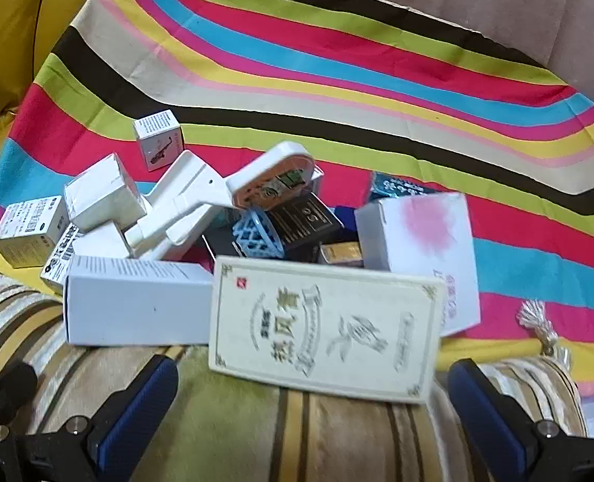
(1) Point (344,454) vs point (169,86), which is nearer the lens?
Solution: point (344,454)
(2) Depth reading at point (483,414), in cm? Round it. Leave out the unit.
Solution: 7
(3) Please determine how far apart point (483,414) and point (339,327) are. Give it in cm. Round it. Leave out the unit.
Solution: 6
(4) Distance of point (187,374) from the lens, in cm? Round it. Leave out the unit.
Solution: 12
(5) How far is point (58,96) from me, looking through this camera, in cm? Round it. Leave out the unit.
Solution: 27
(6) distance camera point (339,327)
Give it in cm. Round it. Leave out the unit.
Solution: 12
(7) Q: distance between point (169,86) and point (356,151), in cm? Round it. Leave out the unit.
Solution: 27
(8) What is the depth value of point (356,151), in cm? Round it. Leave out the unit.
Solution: 33
